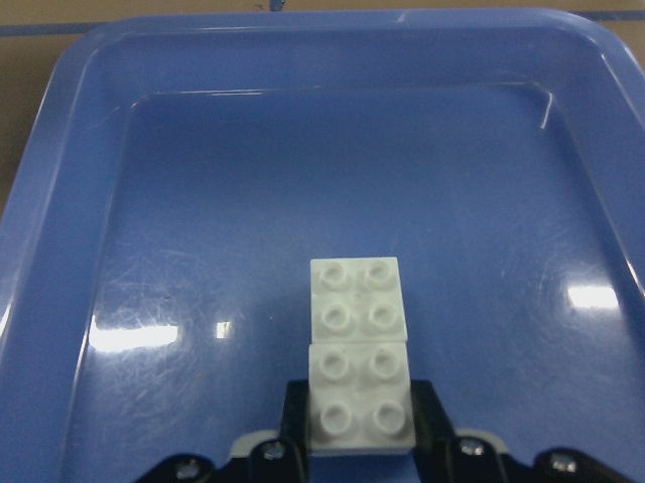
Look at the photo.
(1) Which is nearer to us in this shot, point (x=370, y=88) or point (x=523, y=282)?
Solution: point (x=523, y=282)
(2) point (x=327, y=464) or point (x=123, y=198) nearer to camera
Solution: point (x=327, y=464)
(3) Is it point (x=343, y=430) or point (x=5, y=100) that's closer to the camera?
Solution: point (x=343, y=430)
